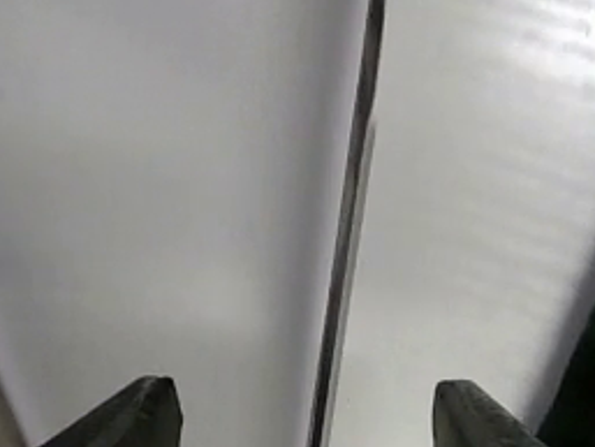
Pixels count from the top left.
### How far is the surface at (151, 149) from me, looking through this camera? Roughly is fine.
19 centimeters.

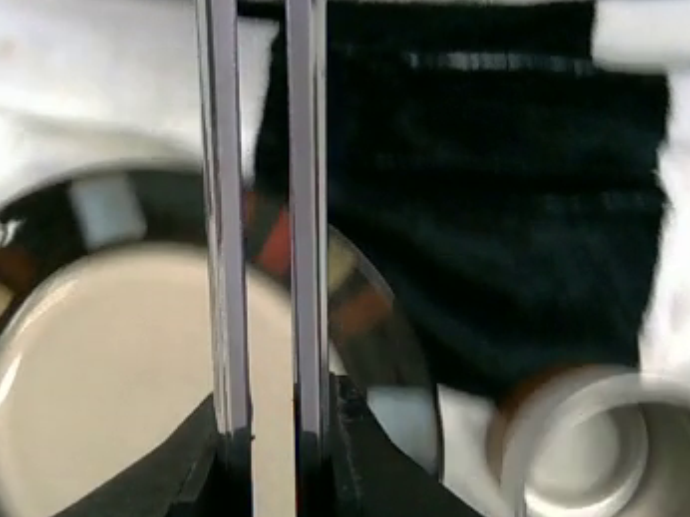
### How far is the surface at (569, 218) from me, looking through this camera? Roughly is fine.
30 centimeters.

